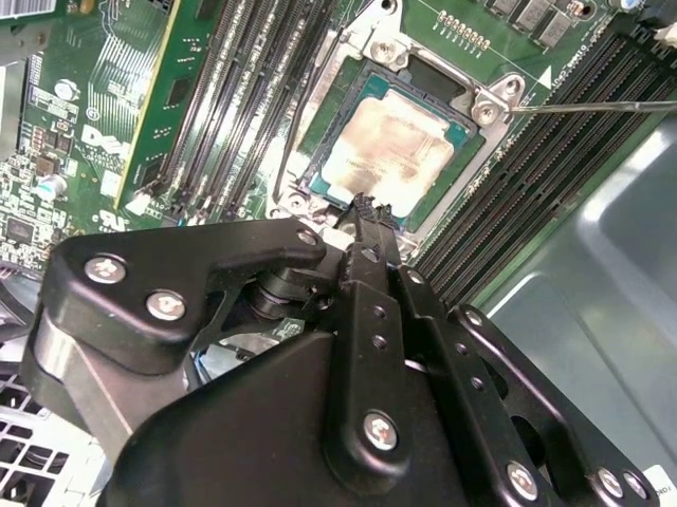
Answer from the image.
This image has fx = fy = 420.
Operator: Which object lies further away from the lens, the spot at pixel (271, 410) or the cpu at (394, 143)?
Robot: Probably the cpu at (394, 143).
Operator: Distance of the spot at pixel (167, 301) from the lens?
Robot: That's 7.0 centimetres.
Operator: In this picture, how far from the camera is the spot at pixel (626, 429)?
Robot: 13.6 centimetres from the camera.
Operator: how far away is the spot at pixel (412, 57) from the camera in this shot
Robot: Looks like 15.1 centimetres.
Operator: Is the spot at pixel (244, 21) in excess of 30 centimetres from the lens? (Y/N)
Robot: N
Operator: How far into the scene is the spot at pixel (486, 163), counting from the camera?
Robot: Its depth is about 17.6 centimetres.
